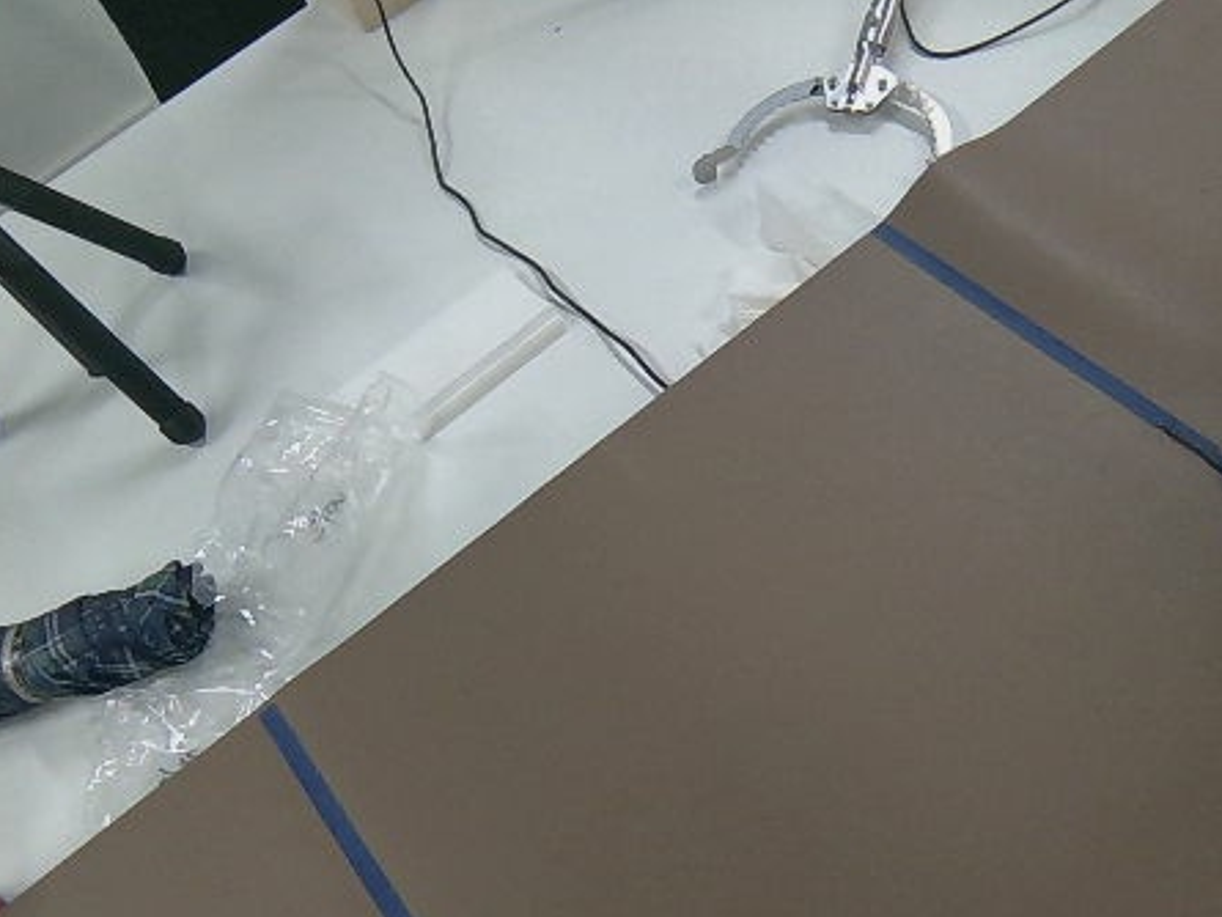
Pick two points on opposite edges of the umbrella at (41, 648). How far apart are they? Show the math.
Actual span: about 4.7 cm
Endpoints: (32, 622), (58, 694)
Span in the image = sqrt((58 - 32)^2 + (694 - 622)^2) = 77 px
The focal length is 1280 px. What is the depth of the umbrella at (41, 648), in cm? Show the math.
Depth = focal length * actual span / span in the image = 1280 * 4.7 / 77 = 78.1 cm
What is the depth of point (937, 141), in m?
0.856
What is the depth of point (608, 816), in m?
0.553
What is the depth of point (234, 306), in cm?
93.3
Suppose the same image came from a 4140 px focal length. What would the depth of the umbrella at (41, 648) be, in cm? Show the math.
Depth = focal length * actual span / span in the image = 4140 * 4.7 / 77 = 252.7 cm
